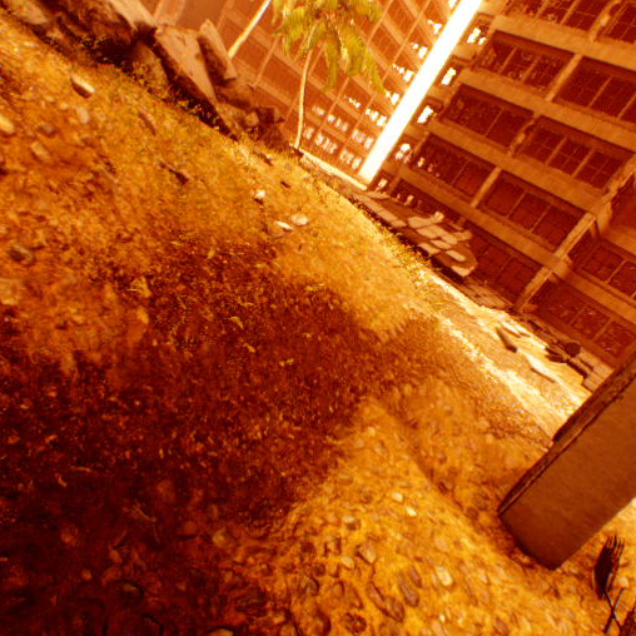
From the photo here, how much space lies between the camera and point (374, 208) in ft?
64.8

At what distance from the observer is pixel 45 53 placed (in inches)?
196

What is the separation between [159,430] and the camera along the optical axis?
15.7 ft

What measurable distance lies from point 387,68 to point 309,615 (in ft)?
166

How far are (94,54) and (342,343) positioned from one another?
6172 millimetres

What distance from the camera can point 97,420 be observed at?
4.10 m

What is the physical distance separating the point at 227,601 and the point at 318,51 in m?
43.4

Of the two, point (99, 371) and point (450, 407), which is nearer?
point (99, 371)

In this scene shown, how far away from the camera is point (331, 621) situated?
4423 millimetres

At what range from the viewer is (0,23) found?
191 inches

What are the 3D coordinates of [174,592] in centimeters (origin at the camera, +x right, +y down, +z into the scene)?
(-132, 251, 397)

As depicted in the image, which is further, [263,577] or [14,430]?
[263,577]

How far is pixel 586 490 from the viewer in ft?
21.5

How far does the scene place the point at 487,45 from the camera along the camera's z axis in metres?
20.4

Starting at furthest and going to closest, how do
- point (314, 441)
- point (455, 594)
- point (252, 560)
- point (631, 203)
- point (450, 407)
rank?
point (631, 203) > point (450, 407) > point (314, 441) > point (455, 594) > point (252, 560)

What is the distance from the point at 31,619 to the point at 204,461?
2.25 metres

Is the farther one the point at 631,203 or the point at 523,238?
the point at 631,203

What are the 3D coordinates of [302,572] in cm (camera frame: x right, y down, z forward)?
(-16, 281, 473)

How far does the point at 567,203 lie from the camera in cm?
1824

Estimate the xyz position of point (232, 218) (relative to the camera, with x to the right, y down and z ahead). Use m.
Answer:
(-1.48, -1.75, 6.87)

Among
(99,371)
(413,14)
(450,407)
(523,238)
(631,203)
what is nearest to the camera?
(99,371)

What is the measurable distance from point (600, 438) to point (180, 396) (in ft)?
21.0

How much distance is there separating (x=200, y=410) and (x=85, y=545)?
1986 millimetres
